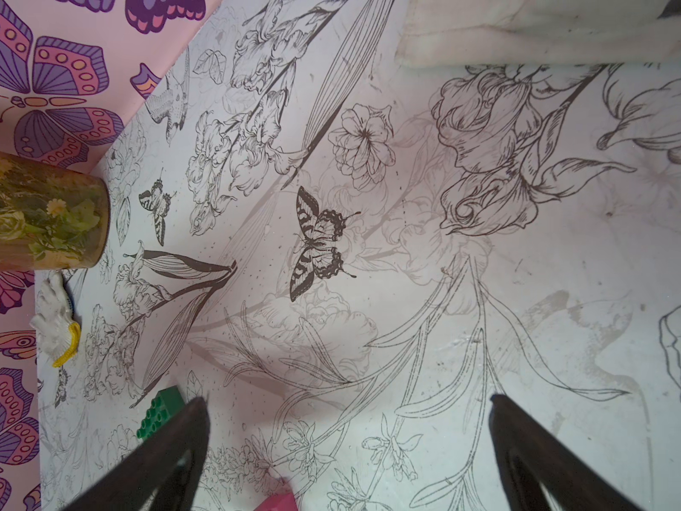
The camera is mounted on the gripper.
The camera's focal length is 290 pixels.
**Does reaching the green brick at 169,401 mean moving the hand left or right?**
left

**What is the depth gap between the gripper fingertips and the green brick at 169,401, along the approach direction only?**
5.8 inches

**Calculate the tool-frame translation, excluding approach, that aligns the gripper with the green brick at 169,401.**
left by 7.8 inches, down by 7.5 inches

